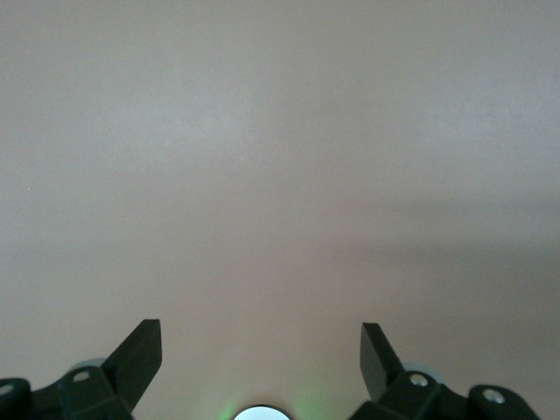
- What's the distance to the spot at pixel column 82, row 231 from the camera position?
- approximately 26.7 in
- does the spot at pixel column 101, row 345 sit closer to the lens than the spot at pixel column 396, row 380 does
- no
- Report the depth value at the spot at pixel column 199, row 199.
- approximately 25.8 in
- Distance, the spot at pixel column 432, row 355 to the spot at pixel column 101, row 345?
- approximately 27.0 in
- Please compute the straight-line distance between the spot at pixel column 82, row 231 and the spot at pixel column 32, row 98.
- approximately 10.6 in
